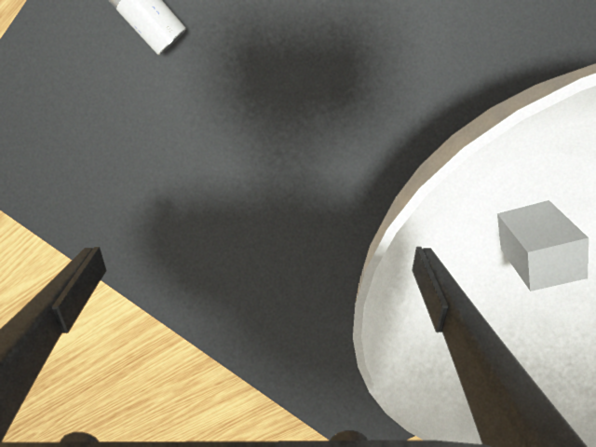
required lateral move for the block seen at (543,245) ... right
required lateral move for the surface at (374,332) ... right
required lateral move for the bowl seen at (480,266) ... right
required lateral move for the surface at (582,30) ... right
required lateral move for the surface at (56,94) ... left
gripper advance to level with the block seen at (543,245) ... 4.0 cm
